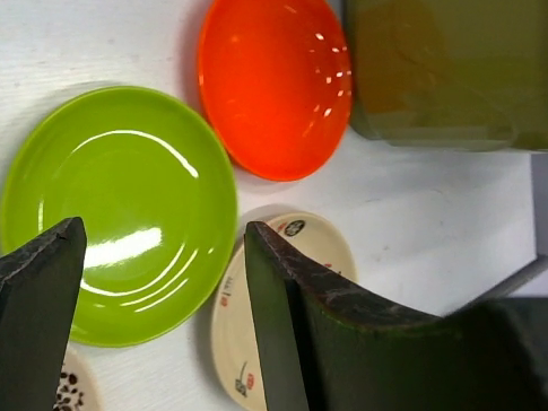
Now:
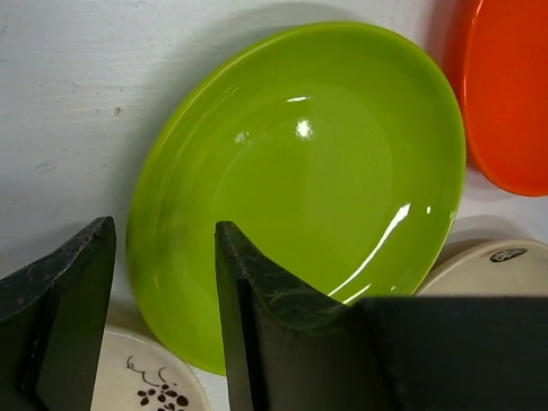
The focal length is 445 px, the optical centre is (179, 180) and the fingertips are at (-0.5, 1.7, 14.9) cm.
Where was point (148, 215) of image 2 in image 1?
[10, 229]
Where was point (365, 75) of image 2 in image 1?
[146, 117]
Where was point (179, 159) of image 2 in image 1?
[28, 187]
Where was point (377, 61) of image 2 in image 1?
[150, 108]
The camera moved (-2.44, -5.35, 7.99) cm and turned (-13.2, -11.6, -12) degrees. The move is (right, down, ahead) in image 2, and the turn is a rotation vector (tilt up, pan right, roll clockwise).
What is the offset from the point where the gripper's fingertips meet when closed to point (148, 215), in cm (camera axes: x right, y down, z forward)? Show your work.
In image 1: (10, 229)
Lens distortion: small
Without the rotation = (10, 229) rotated by (13.2, 11.6, 12) degrees = (110, 101)
Shift in y = 101 - 215 = -114 px
Pixels from centre = 101 - 180 = -79 px
Depth = (focal length * move down - pixels from centre * move ahead) / shift = (445 * (-5.35) - (-79) * 7.99) / (-114) = (-2380.75 - (-631.21)) / (-114) = -1749.54 / (-114) = 15.3 cm
Right of the camera = (x - centre x) * depth / focal length = (148 - 179) * 15.3 / 445 = -1.1 cm
Down from the camera = (y - centre y) * depth / focal length = (215 - 180) * 15.3 / 445 = 1.2 cm
From the fingertips = (right, down, depth) - fingertips = (-1.1, 1.2, 15.3) - (-0.5, 1.7, 14.9) = (-0.6, -0.5, 0.4) cm
Would the fingertips close on that exact spot? maybe
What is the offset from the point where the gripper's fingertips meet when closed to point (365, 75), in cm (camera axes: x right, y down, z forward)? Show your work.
In image 1: (146, 117)
Lens distortion: small
Without the rotation = (146, 117) rotated by (13.2, 11.6, 12) degrees = (263, 10)
Shift in x = 263 - 365 = -102 px
Pixels from centre = 263 - 179 = 84 px
Depth = (focal length * move right - pixels from centre * move ahead) / shift = (445 * (-2.44) - 84 * 7.99) / (-102) = (-1085.8 - 671.16) / (-102) = -1756.96 / (-102) = 17.2 cm
Right of the camera = (x - centre x) * depth / focal length = (365 - 179) * 17.2 / 445 = 7.2 cm
Down from the camera = (y - centre y) * depth / focal length = (75 - 180) * 17.2 / 445 = -4.1 cm
From the fingertips = (right, down, depth) - fingertips = (7.2, -4.1, 17.2) - (-0.5, 1.7, 14.9) = (7.7, -5.8, 2.3) cm
Would the fingertips close on that exact spot? no
